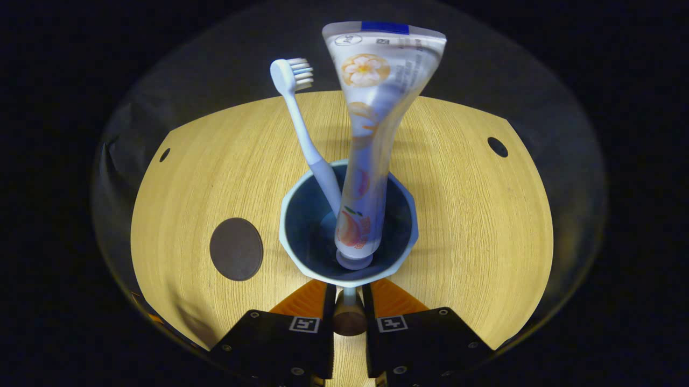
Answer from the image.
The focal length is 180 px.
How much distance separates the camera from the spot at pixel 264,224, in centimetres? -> 17.3 centimetres
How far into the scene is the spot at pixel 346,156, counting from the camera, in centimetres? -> 20.3 centimetres
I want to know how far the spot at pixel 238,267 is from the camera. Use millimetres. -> 154 millimetres
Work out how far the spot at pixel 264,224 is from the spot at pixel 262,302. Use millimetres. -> 102 millimetres
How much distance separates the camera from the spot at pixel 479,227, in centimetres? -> 16.1 centimetres
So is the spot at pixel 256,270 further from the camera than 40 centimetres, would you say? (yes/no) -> No
